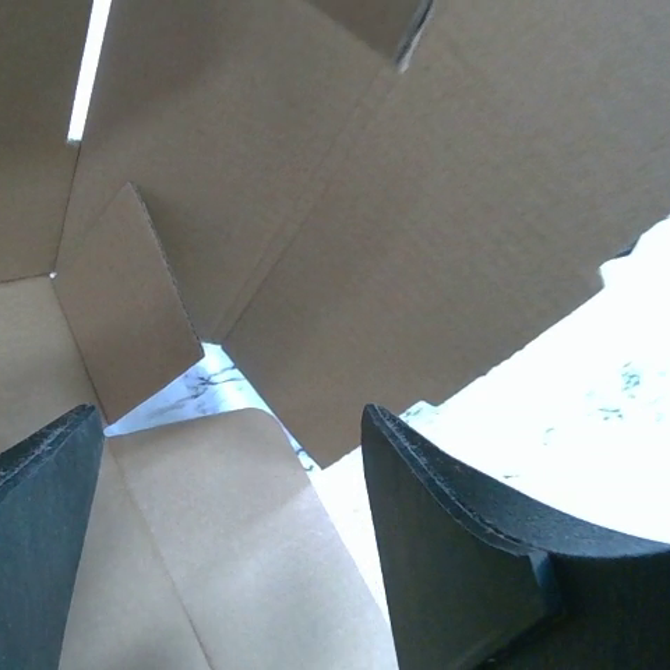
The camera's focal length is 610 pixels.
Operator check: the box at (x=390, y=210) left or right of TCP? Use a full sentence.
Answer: To bring the tool in line with the box at (x=390, y=210), nudge it right.
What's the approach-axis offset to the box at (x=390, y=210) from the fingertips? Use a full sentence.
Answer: Moving straight along its axis, the tool tip reaches the level of the box at (x=390, y=210) after 3.4 cm.
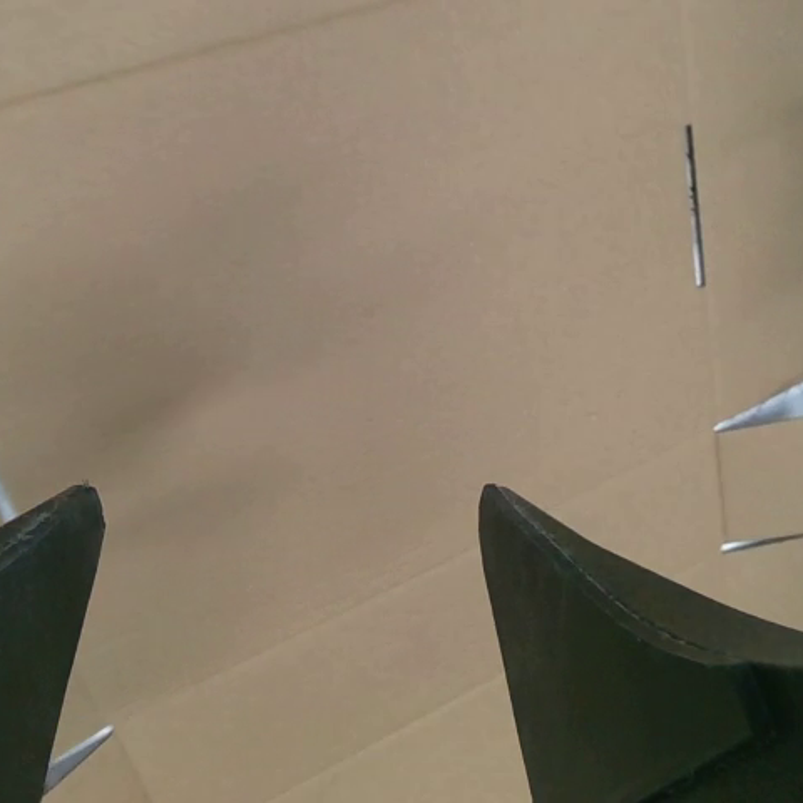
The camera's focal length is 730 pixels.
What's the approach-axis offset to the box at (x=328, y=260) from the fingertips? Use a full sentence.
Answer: Moving straight along its axis, the tool tip reaches the level of the box at (x=328, y=260) after 9.6 cm.
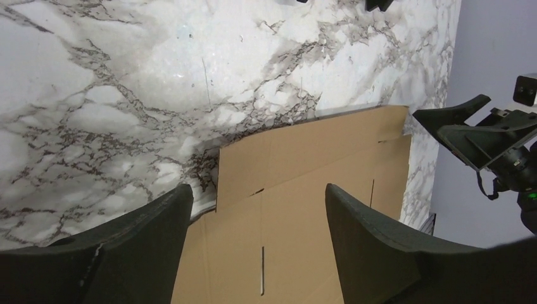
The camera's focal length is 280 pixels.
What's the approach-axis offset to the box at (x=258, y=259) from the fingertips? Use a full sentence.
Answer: Moving straight along its axis, the tool tip reaches the level of the box at (x=258, y=259) after 1.5 cm.
